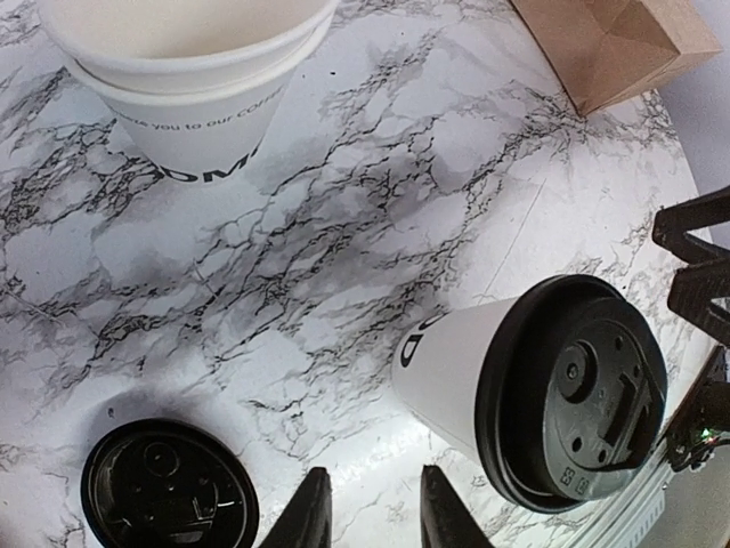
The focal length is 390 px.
Question: Whether the black lid at column 163, row 484 is to the gripper's right. Reply YES or NO.
Answer: NO

Question: how far left or right do the fingers have to go to be in line with the brown paper bag at column 611, row 50
Answer: right 0.203 m

Question: How close are the fingertips to the white cup at column 148, row 46, distance-wise?
Answer: ~0.121 m

Question: Robot, how far forward along the tool axis is the black lid at column 163, row 484 from your fingertips?
Answer: ~0.038 m

Question: Vertically, in the gripper's view, how far is the brown paper bag at column 611, row 50 from the jaws' center line?
Answer: up 0.164 m

